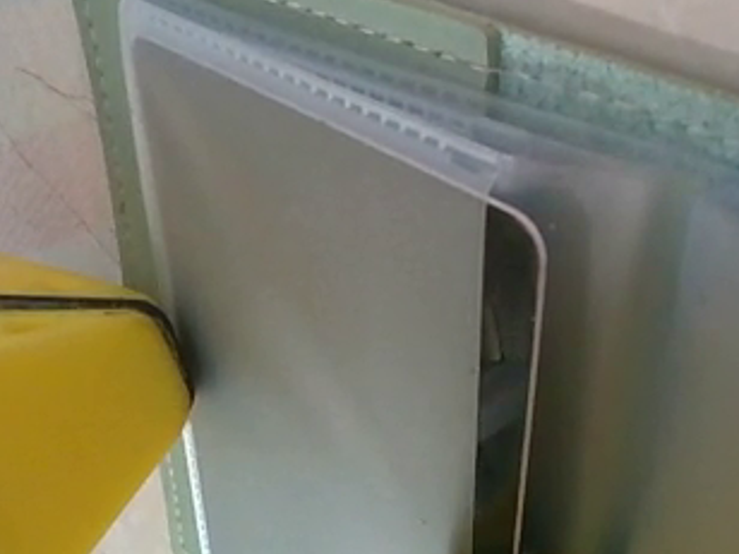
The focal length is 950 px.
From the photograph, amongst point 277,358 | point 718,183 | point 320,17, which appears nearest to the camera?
point 718,183

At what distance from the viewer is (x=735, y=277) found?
0.063 m

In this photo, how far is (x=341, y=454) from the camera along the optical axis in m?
0.102

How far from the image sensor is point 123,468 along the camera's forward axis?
0.358 feet

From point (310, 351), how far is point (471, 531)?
2.5cm

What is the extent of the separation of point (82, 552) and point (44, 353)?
0.87 inches

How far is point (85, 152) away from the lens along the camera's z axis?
0.441 ft

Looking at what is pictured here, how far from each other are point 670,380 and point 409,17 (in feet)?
0.117

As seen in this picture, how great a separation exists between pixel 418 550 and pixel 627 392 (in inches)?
1.37

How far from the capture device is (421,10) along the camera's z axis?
7.6 centimetres

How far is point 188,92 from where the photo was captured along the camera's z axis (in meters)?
0.099

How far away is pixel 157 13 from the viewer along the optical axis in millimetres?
97

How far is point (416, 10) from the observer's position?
3.00 inches

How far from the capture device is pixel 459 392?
0.083m

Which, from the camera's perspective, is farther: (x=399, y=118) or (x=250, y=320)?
(x=250, y=320)

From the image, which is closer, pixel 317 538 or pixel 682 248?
pixel 682 248

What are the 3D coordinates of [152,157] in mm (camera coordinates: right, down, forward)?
(-24, -14, 110)

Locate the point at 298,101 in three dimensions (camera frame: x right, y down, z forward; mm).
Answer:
(-6, -16, 85)

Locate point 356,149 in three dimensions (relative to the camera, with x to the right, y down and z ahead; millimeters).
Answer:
(-1, -11, 82)

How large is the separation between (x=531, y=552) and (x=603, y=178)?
40 mm

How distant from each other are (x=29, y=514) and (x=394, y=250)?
0.048 m

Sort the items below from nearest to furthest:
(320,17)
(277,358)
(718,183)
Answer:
(718,183) → (320,17) → (277,358)

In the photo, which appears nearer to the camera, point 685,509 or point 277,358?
point 685,509
